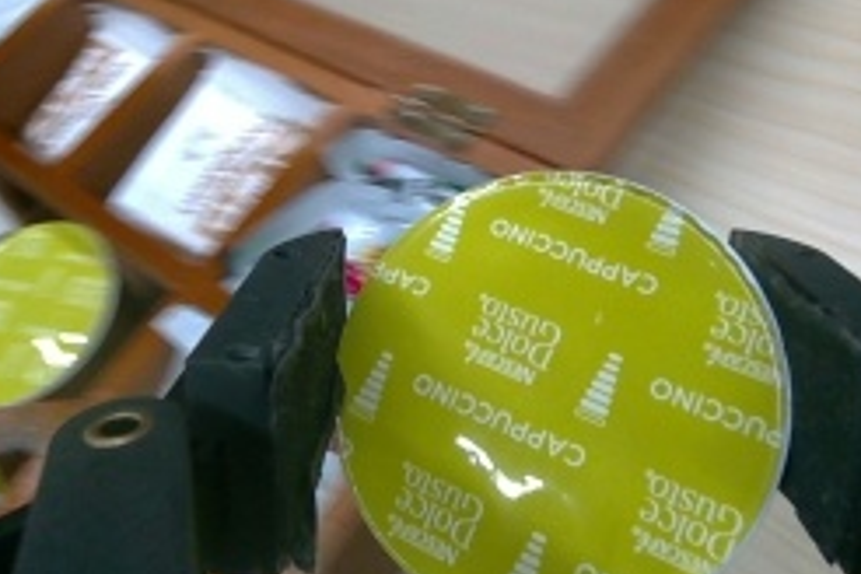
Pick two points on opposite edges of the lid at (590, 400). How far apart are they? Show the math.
True size ≈ 4.7 cm
Edge pixels: (348, 400), (785, 400)
Size in the image = 785 − 348 = 437 px
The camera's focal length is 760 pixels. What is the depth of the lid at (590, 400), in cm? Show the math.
Depth = focal length × true size ÷ size in the image = 760 × 4.7 ÷ 437 = 8.2 cm
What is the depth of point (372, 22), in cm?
28.5
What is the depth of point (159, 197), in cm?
21.0
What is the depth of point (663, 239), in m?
0.081
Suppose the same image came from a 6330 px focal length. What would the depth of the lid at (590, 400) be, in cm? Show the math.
Depth = focal length × true size ÷ size in the image = 6330 × 4.7 ÷ 437 = 68.1 cm
